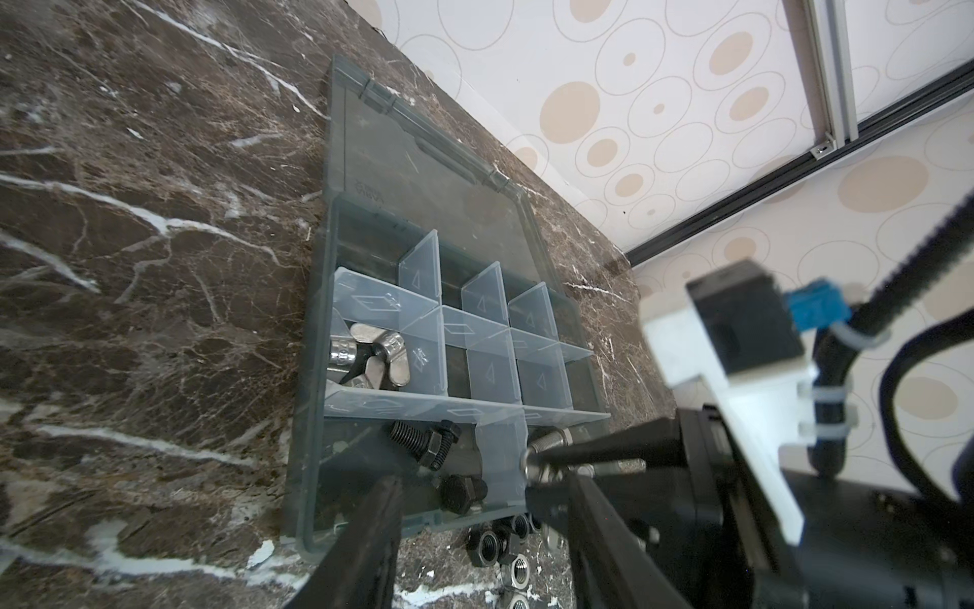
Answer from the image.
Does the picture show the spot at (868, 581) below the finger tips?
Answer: yes
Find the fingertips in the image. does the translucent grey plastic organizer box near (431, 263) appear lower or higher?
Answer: higher
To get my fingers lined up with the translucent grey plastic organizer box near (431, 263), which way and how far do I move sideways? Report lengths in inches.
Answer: left: 1.4 in
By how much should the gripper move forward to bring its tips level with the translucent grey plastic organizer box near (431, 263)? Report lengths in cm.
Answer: 18.4 cm
